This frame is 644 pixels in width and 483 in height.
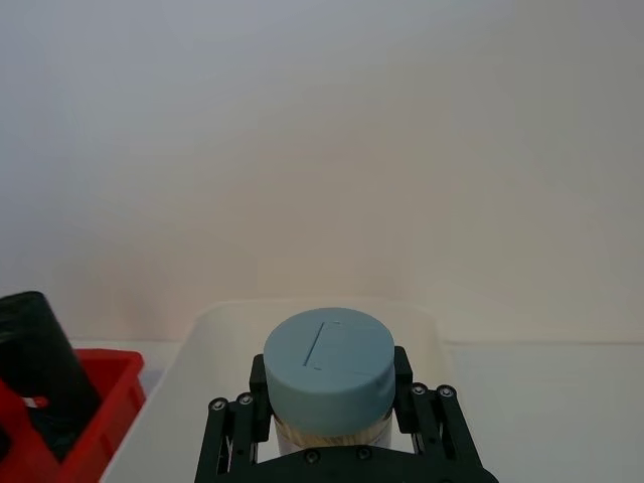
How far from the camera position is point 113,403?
1.033ft

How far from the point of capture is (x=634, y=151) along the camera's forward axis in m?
0.33

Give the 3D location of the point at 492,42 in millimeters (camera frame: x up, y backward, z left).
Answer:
(153, -302, -133)

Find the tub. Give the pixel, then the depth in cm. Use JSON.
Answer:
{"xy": [329, 354], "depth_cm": 13.1}

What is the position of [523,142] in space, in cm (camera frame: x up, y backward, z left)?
(8.5, -33.5, -17.3)

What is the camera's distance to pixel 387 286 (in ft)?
1.37

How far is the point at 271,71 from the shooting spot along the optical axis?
0.33 m

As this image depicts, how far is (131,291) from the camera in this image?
45.3 centimetres

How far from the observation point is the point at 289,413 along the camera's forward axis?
126 mm

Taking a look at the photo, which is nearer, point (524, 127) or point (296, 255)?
point (524, 127)

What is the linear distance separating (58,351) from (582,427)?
1.427 ft

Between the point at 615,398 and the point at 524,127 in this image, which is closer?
the point at 524,127

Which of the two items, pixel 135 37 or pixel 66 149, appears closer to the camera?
pixel 135 37

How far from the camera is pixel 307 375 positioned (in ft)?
0.40

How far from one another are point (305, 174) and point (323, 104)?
6.5 cm

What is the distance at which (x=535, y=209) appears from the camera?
36.2 centimetres

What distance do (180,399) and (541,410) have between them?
320 mm

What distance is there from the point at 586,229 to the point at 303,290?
281mm
